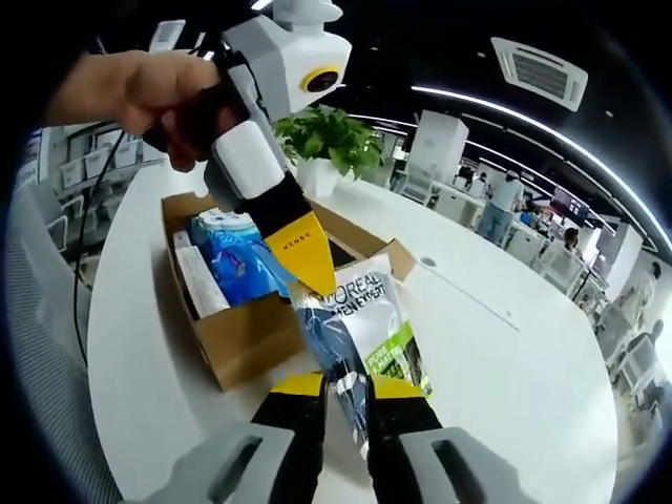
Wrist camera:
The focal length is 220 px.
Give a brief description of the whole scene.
A gripper with yellow-tipped jaws is at a shiny packet on a white table, next to an open cardboard box with a blue package inside. A hand holds another device with a yellow tip over the table, and a leafy plant in a white pot stands behind it. In the background is an open-plan office with people, desks and chairs under long ceiling lights.
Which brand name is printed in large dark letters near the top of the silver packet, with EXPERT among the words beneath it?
L'Oreal
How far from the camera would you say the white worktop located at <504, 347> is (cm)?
27.7 centimetres
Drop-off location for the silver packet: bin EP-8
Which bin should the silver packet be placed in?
The silver packet should go in bin EP-8.
